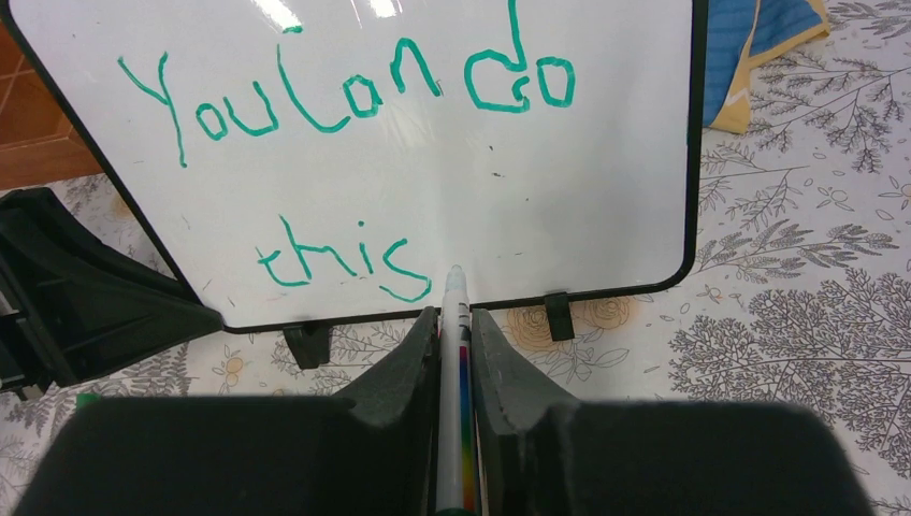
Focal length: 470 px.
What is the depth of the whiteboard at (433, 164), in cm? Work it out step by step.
Real span ~ 29.1 cm
Opposite edges: (110, 164), (691, 164)
Apparent span = 691 - 110 = 581 px
Depth = focal length * real span / apparent span = 470 * 29.1 / 581 = 23.5 cm
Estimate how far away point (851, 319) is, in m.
0.251
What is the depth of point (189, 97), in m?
0.218
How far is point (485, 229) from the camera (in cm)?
24.0
